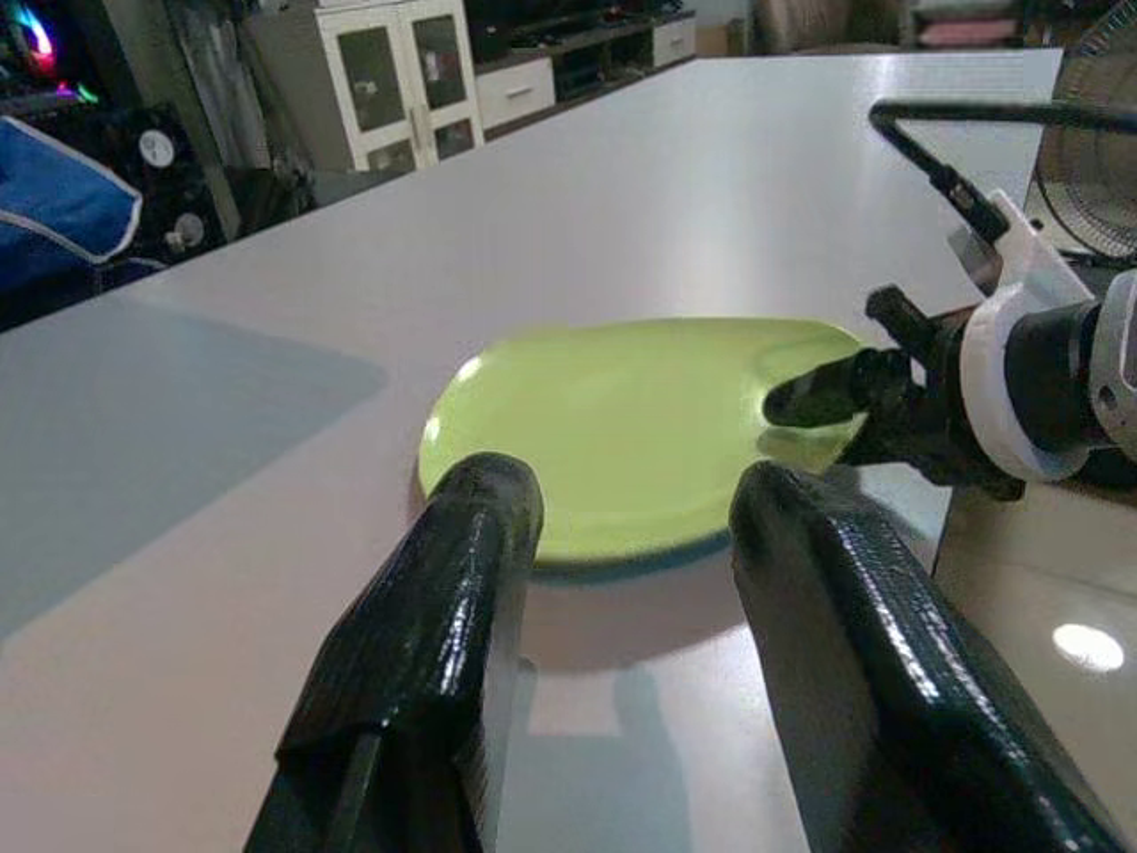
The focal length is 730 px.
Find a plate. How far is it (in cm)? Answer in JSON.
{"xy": [622, 427], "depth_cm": 36.3}
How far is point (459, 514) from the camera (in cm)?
7.7
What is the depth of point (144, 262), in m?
0.80
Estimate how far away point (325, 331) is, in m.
0.51
